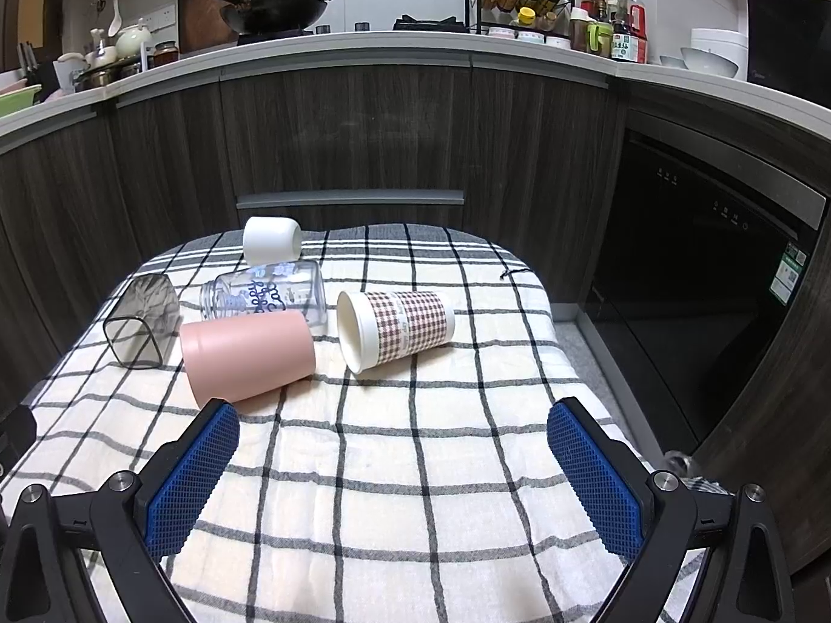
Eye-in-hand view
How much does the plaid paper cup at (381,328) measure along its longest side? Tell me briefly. I make the plaid paper cup at (381,328) about 10.9 cm.
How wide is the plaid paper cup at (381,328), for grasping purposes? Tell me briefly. Maybe 5.7 cm.
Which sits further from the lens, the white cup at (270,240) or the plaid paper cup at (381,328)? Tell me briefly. the white cup
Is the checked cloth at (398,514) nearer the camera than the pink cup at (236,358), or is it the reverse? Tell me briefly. I'd say the checked cloth.
